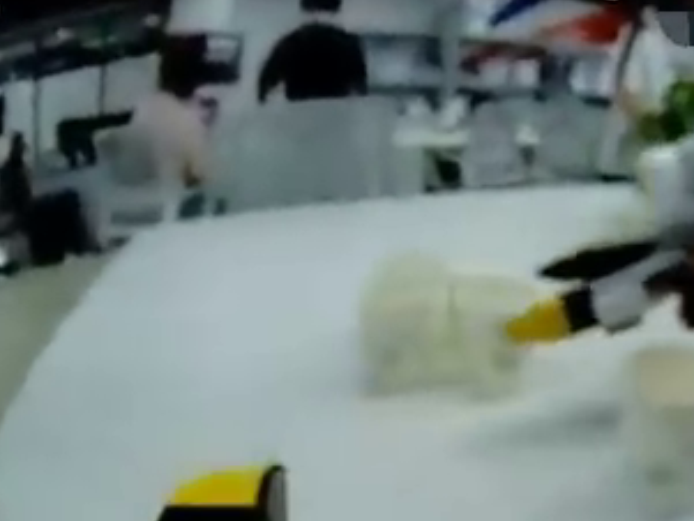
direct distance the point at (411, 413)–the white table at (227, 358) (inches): 8.6
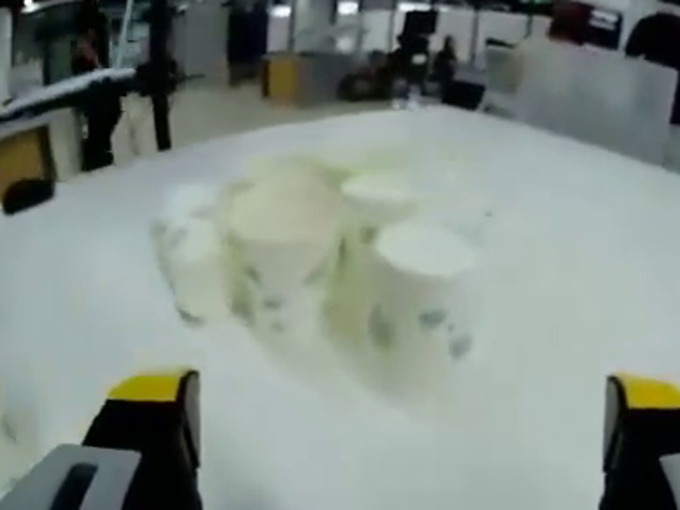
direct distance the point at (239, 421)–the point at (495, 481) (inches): 5.2
